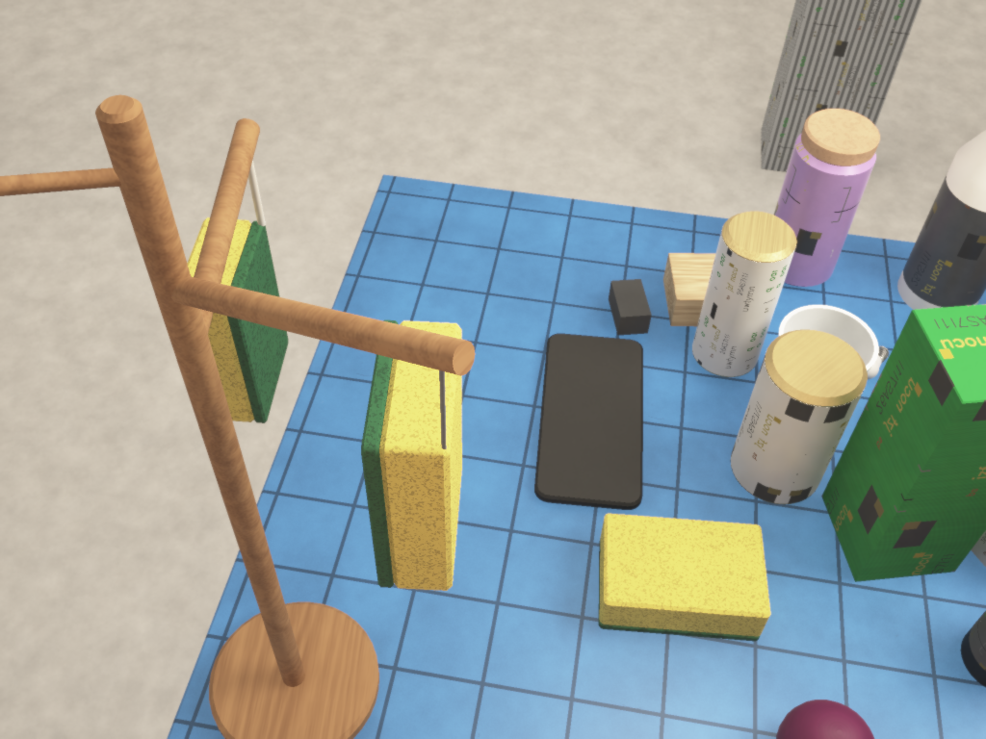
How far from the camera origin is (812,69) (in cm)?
219.3

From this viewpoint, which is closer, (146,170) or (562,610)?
(146,170)

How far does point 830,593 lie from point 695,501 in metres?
0.110

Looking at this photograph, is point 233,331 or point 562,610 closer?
point 233,331

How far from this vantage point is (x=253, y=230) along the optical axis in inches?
19.14

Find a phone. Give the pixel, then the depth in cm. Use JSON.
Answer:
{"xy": [591, 422], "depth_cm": 76.8}

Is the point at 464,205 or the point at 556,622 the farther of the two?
the point at 464,205

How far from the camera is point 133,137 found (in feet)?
1.023

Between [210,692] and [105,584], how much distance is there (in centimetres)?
115.8

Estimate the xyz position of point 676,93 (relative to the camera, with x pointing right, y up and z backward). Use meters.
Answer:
(0.471, 0.709, -2.606)

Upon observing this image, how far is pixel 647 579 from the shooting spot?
0.651 meters

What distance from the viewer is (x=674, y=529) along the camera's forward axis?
676 mm

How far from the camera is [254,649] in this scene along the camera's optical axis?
0.639 metres

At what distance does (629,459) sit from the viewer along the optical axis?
2.449 feet

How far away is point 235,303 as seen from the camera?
1.123 feet

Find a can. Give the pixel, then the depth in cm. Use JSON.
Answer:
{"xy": [742, 293], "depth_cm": 73.5}

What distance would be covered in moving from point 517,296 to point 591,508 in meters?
0.217

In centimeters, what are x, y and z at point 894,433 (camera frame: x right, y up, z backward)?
(24.6, -3.9, -62.2)

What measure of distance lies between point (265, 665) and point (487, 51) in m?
2.329
